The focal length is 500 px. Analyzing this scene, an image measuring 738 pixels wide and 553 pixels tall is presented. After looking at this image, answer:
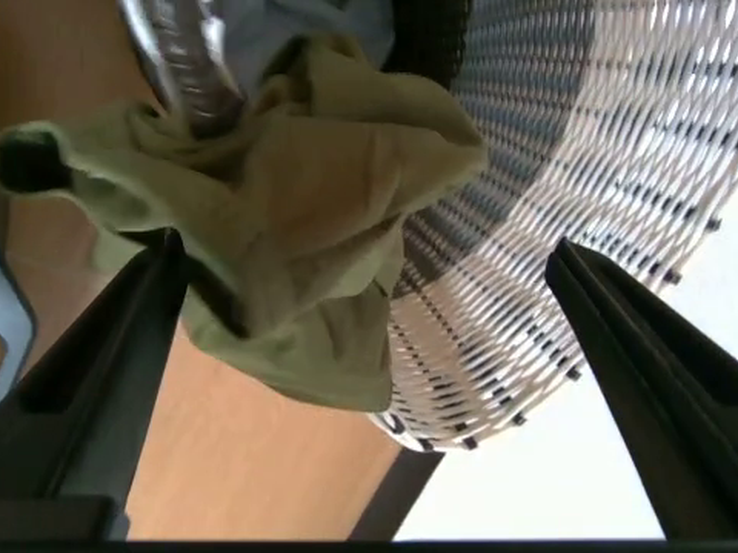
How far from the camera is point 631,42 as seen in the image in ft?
1.134

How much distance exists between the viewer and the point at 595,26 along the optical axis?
0.361m

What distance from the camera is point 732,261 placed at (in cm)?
62.5

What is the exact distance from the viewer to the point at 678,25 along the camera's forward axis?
12.69 inches

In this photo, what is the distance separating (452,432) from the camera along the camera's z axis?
1.044 ft
